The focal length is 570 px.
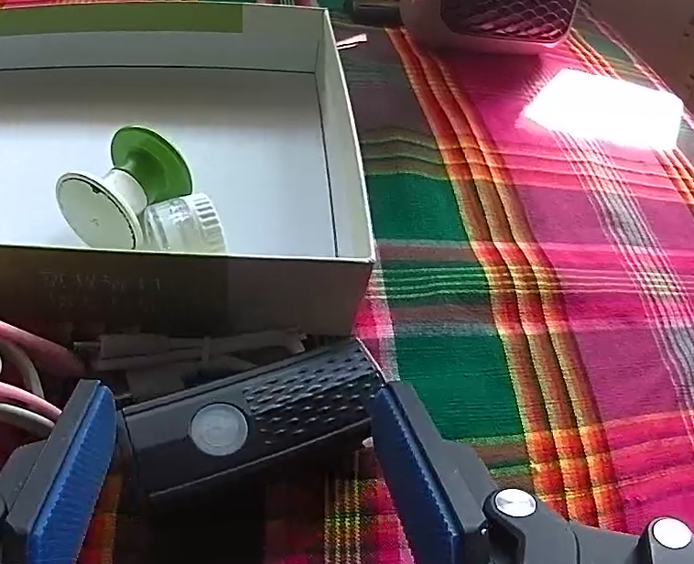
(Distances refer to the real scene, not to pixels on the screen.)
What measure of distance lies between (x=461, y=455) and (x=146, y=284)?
9.0 centimetres

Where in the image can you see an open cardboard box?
[340,114]

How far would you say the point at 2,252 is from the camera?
0.124 meters

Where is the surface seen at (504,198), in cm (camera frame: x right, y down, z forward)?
(6.6, -3.4, 22.7)

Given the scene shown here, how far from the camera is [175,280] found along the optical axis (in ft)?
0.457

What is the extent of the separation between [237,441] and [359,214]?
0.073m

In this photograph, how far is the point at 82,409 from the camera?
0.097 meters

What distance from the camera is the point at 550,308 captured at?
0.629ft

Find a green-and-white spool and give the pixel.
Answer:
(120,192)

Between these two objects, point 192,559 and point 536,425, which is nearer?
point 192,559

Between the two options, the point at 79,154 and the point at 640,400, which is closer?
the point at 640,400

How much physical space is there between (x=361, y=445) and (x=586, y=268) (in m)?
0.118

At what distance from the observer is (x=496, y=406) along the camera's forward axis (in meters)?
0.164

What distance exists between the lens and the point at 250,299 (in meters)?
0.148

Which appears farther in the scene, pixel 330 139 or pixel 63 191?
pixel 330 139

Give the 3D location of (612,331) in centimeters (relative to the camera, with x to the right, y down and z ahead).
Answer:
(9.8, 1.9, 19.0)

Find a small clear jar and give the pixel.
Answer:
[186, 224]

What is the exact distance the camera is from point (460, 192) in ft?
0.731

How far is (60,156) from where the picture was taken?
0.636ft

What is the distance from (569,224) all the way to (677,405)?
0.088 meters
